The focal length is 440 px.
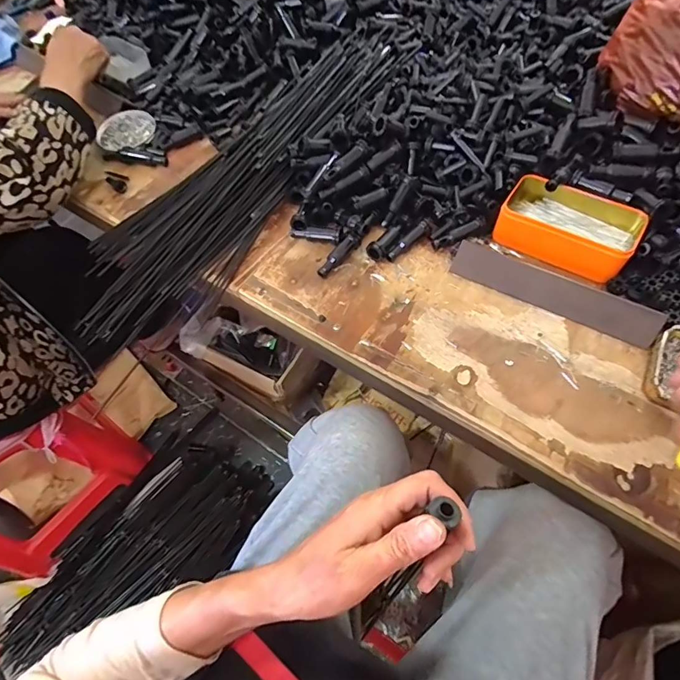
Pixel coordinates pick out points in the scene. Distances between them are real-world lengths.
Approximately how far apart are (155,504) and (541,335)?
0.961 meters

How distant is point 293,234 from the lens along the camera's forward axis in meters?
0.568

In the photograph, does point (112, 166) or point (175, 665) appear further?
point (112, 166)

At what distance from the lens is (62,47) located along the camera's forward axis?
2.122 feet

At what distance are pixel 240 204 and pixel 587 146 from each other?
41.7 centimetres

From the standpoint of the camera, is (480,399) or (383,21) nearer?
(480,399)

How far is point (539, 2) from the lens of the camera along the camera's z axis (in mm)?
714

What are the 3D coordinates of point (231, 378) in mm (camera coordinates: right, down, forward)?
(-274, 98, 1099)

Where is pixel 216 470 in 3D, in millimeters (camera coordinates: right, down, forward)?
(-307, 324, 1070)

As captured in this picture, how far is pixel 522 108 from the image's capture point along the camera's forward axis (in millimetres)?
552

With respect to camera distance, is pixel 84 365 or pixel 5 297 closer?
pixel 5 297

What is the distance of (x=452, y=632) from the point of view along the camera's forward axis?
0.438 metres

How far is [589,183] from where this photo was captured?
0.518 meters

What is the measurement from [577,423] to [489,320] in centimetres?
13.7

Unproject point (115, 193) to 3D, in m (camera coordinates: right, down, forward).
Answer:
(-0.321, -0.209, 0.628)

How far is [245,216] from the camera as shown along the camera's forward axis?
1.879 feet

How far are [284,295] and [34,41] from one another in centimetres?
81.4

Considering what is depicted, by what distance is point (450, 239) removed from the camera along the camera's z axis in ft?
1.786

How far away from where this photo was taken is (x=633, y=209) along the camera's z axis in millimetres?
512

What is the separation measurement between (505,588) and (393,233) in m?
0.402

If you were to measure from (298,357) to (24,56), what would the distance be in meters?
0.796

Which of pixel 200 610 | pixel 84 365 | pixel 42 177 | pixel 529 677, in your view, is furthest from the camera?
pixel 84 365

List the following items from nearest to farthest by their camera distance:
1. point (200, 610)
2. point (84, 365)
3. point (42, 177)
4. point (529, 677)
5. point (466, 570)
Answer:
point (200, 610)
point (529, 677)
point (466, 570)
point (42, 177)
point (84, 365)
